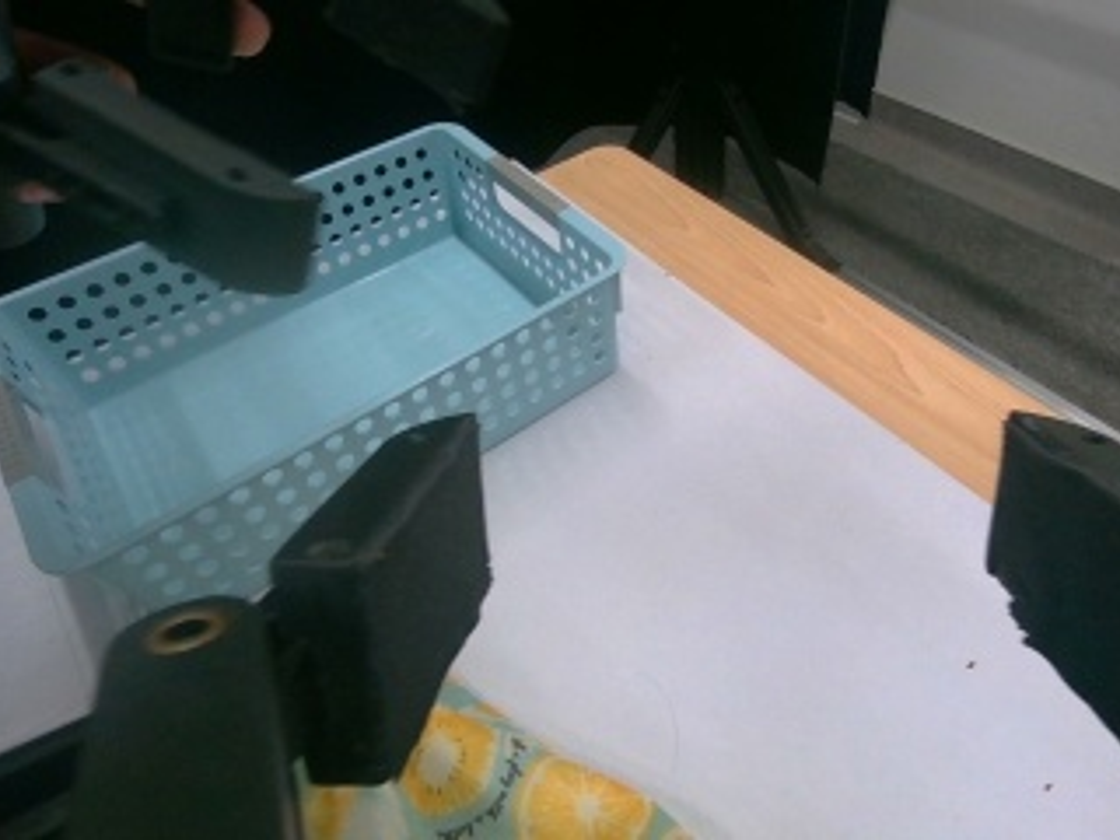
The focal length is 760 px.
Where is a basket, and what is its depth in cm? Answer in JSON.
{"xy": [190, 400], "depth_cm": 46.1}
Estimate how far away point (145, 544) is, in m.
0.314
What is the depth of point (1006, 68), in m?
1.536
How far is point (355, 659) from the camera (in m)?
0.066
